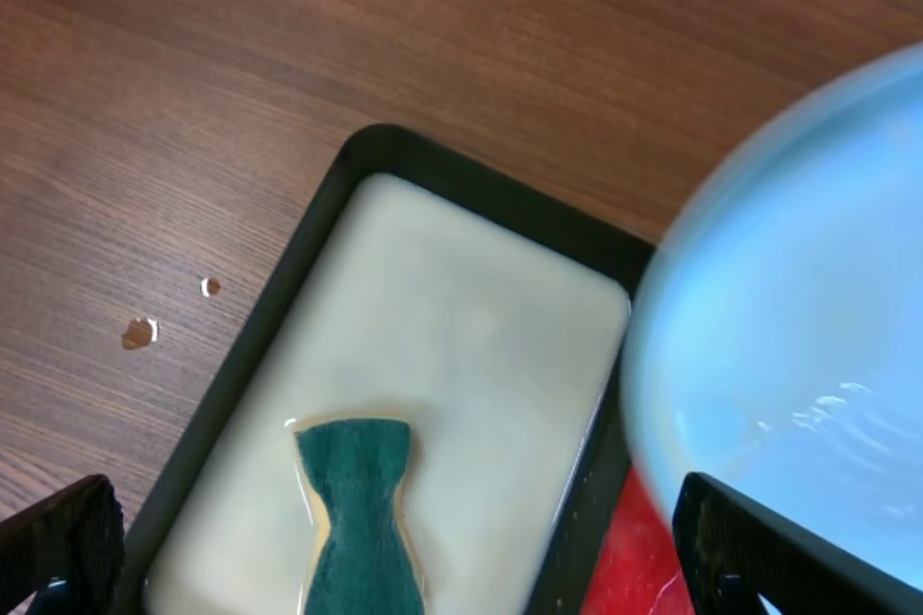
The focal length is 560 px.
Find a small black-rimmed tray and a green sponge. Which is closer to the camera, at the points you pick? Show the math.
Small black-rimmed tray: at (441, 313), depth ≈ 30.2 cm
Green sponge: at (354, 450), depth ≈ 25.2 cm
Depths: 25.2 < 30.2
Closer to the camera: green sponge
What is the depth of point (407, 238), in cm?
31.0
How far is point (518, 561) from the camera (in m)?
0.275
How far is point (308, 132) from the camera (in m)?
0.327
